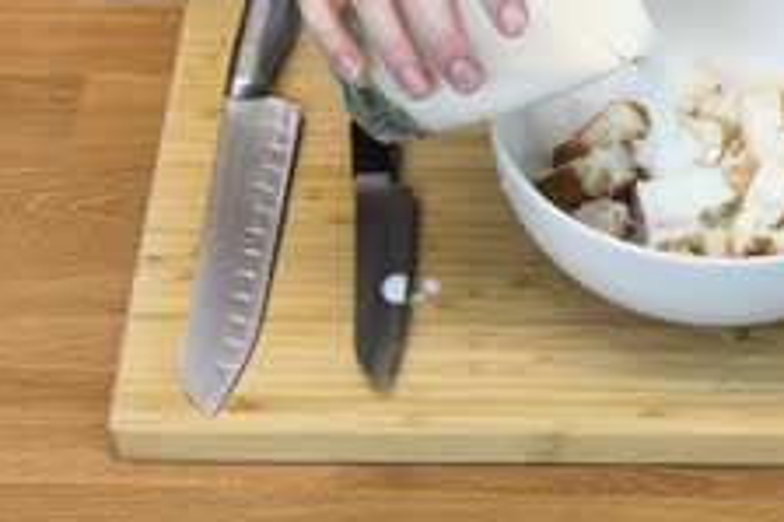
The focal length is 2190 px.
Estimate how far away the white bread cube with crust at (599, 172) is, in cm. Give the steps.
Opposite edges: (580, 186), (632, 156)
Actual size ~ 2.6 cm
Size in the image = sqrt((632 - 580)**2 + (186 - 156)**2) = 60 px
Distance = focal length * actual size / size in the image = 2190 * 2.6 / 60 = 94.9 cm
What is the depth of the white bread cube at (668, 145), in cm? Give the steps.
Opposite edges: (635, 155), (701, 155)
Actual size ~ 2.9 cm
Size in the image = 701 - 635 = 66 px
Distance = focal length * actual size / size in the image = 2190 * 2.9 / 66 = 96.2 cm
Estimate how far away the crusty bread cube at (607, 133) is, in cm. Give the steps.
Opposite edges: (552, 151), (649, 129)
Actual size ~ 4.3 cm
Size in the image = sqrt((649 - 552)**2 + (151 - 129)**2) = 99 px
Distance = focal length * actual size / size in the image = 2190 * 4.3 / 99 = 95.1 cm
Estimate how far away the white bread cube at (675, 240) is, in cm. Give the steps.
Opposite edges: (645, 239), (704, 241)
Actual size ~ 2.5 cm
Size in the image = sqrt((704 - 645)**2 + (241 - 239)**2) = 59 px
Distance = focal length * actual size / size in the image = 2190 * 2.5 / 59 = 92.8 cm
